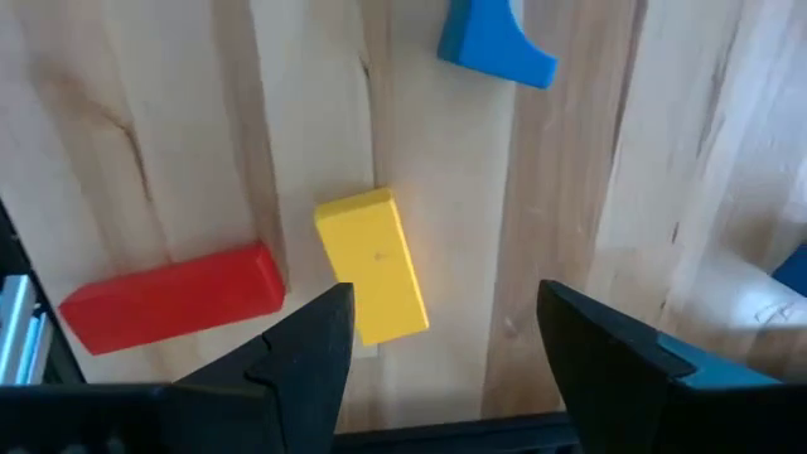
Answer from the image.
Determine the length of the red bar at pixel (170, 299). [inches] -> about 3 in
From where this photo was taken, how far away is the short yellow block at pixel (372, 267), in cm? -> about 16 cm
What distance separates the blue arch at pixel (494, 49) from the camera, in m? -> about 0.12 m
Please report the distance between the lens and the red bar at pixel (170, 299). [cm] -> about 16 cm
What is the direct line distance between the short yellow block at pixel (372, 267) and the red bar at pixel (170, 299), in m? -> about 0.08 m
